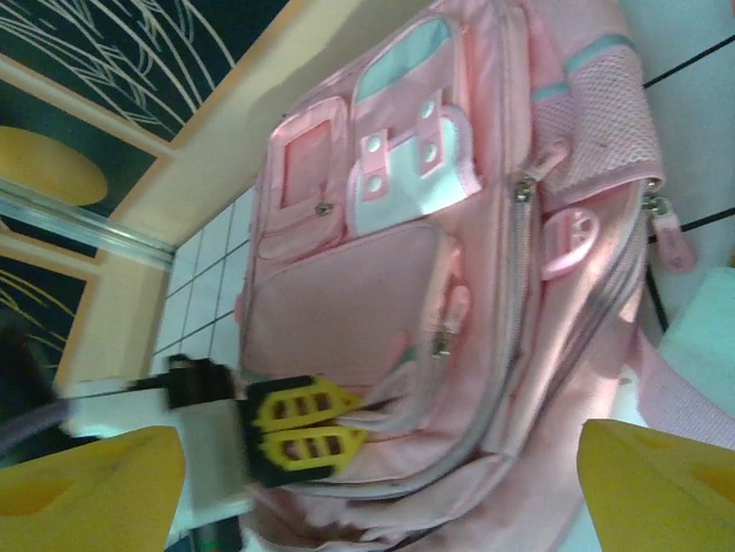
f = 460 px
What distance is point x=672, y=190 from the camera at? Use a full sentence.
The distance between the camera and point x=672, y=190 comes out to 243 mm.
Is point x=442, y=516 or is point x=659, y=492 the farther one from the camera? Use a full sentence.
Measured from the camera, the farther of point x=442, y=516 and point x=659, y=492 is point x=442, y=516.
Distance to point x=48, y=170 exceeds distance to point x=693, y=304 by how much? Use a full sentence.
The depth offset of point x=48, y=170 relative to point x=693, y=304 is 500 mm.
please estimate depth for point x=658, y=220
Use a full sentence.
The distance from the camera to point x=658, y=220 is 238 mm.
